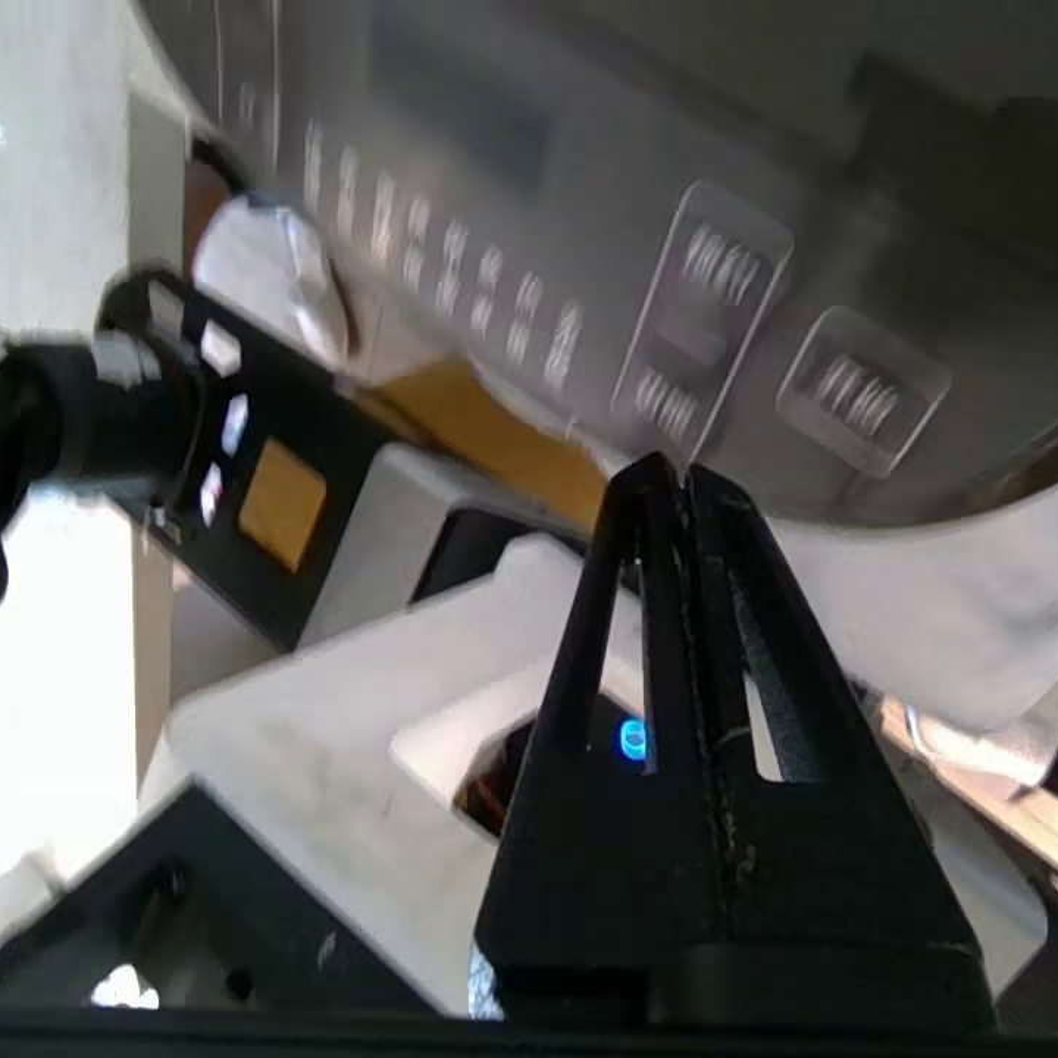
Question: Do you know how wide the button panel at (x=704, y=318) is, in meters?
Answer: 0.019 meters

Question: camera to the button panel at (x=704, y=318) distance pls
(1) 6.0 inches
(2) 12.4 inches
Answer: (1) 6.0 inches

